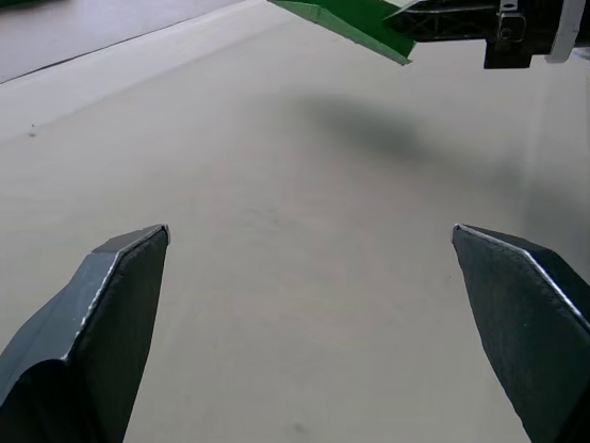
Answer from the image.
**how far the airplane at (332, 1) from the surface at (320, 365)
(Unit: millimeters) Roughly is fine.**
approximately 250 millimeters

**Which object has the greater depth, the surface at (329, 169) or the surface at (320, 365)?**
the surface at (329, 169)

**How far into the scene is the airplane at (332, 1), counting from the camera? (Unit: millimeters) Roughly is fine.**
approximately 298 millimeters

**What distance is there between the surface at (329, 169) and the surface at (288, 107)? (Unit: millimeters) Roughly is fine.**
approximately 70 millimeters

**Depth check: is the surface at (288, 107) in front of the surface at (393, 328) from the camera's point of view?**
no

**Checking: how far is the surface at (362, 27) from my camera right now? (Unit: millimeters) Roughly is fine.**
approximately 298 millimeters

